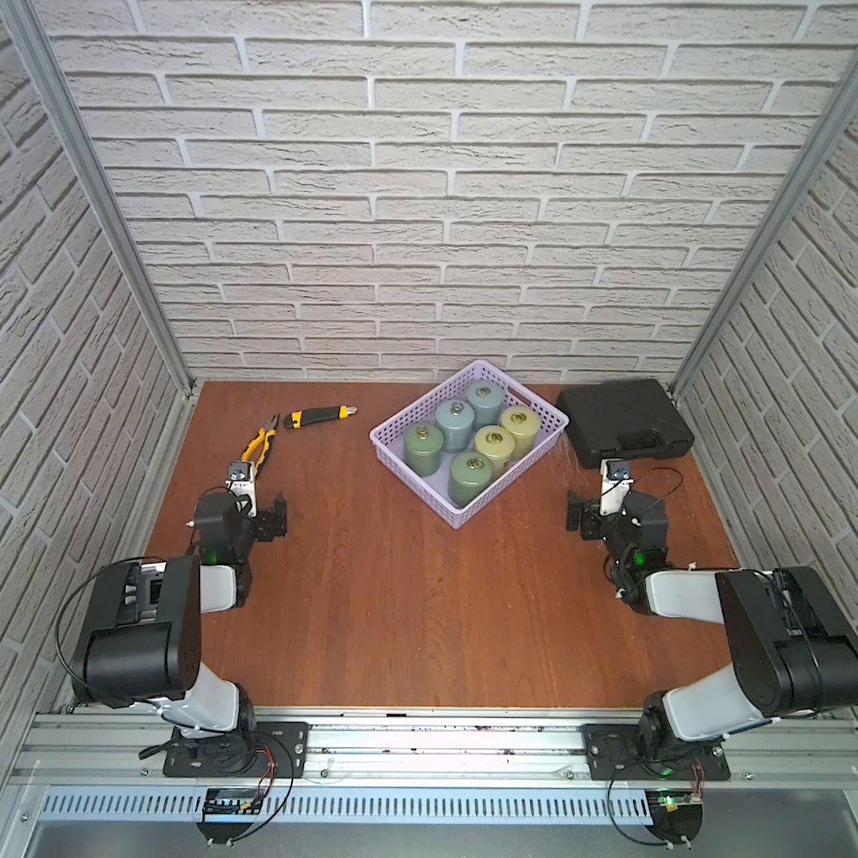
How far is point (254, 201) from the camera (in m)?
0.93
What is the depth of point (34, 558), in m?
0.77
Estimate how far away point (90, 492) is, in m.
0.90
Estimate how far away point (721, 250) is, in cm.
100.0
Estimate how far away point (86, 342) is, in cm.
88.4
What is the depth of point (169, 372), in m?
1.20
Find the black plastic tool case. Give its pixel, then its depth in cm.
(618, 420), 109.7 cm
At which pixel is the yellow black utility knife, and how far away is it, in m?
(313, 414), 1.154 m
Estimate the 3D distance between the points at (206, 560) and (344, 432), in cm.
46.8
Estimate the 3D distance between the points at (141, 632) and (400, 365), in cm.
86.4
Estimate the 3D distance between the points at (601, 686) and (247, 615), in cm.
59.2
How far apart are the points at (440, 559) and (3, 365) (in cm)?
73.2
